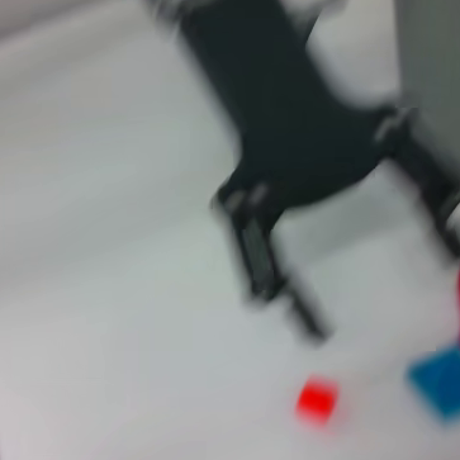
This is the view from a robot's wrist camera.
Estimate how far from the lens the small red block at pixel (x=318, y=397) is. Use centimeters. 38.6
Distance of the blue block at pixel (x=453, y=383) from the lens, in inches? 14.7
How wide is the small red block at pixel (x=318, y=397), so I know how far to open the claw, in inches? 0.7
